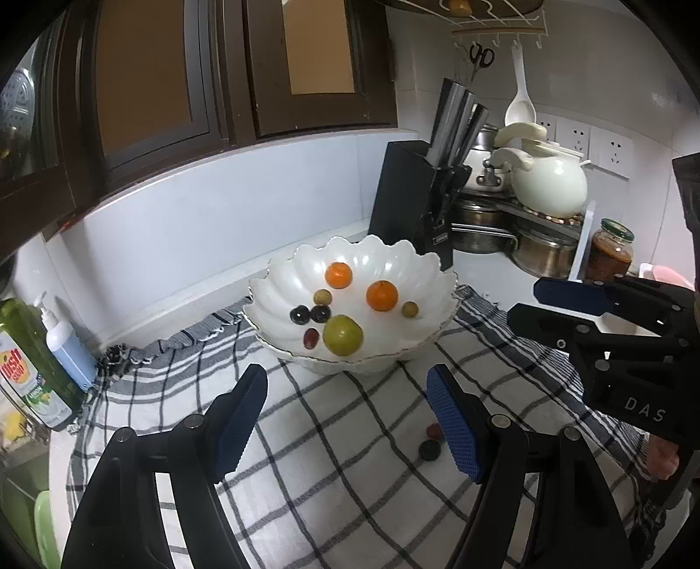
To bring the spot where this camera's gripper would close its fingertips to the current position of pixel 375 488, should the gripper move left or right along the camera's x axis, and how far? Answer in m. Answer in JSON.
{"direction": "right", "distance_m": 0.026}

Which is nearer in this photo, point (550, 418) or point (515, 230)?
point (550, 418)

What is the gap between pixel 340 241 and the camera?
46.7cm

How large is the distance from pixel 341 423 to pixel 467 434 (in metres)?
0.21

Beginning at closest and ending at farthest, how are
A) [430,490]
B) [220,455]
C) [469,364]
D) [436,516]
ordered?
[220,455] < [436,516] < [430,490] < [469,364]

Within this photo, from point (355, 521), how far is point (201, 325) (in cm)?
36.6

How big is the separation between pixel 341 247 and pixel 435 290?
0.609ft

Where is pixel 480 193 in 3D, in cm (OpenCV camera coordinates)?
(26.0, -20.2, 45.1)

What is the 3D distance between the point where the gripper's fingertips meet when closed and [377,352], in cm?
20.3

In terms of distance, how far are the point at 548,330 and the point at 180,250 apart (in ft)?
1.51

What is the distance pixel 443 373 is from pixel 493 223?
48.9 centimetres

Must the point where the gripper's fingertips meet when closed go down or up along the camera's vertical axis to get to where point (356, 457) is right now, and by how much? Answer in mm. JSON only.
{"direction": "down", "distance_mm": 119}

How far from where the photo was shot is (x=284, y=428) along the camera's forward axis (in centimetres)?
25.8

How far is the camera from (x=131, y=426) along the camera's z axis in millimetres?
244

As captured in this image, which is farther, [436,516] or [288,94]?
[288,94]

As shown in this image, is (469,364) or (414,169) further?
(414,169)

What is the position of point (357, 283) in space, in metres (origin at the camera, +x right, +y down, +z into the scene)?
(0.018, -0.023, 0.450)

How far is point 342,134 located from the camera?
1.485 ft

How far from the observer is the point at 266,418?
0.881 ft

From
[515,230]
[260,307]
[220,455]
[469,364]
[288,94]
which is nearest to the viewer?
[220,455]

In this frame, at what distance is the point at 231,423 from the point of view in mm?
75

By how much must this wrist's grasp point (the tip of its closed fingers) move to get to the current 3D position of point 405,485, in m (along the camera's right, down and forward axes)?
(0.053, 0.135, 0.066)

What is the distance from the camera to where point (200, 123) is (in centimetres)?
39.2

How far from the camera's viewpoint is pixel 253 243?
1.463 feet

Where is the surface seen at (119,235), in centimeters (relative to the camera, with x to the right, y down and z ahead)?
(-34.3, -9.3, 29.0)

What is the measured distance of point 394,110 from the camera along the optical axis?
544mm

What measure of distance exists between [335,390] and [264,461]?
0.380ft
